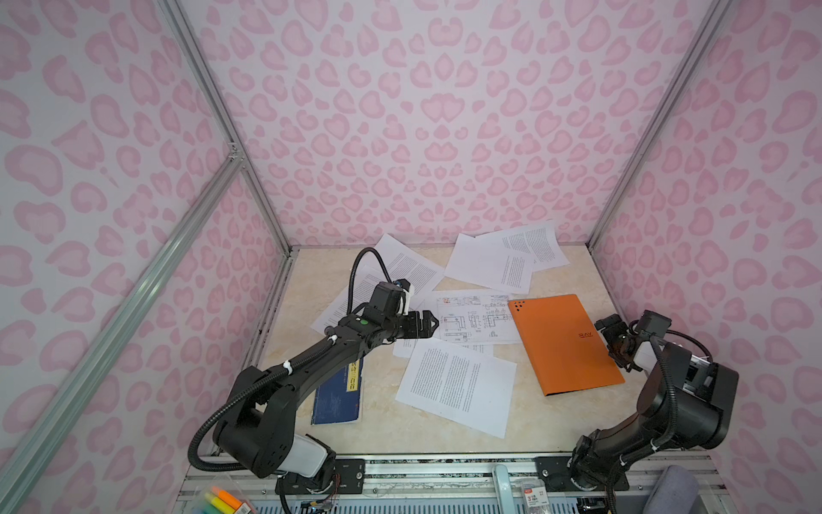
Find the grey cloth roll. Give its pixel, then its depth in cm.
(675, 491), 69.5 cm
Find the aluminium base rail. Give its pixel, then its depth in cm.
(497, 477), 70.7 cm
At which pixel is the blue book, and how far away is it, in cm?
(338, 401), 85.4 cm
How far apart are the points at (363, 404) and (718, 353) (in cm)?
87.5
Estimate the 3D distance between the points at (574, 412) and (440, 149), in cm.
83.3
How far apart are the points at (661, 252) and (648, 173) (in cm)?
24.1
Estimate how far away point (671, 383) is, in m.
0.456
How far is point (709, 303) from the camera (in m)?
0.779
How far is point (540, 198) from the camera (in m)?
1.112
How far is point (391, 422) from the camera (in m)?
0.835
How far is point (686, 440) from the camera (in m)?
0.466
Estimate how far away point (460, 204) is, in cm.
112.7
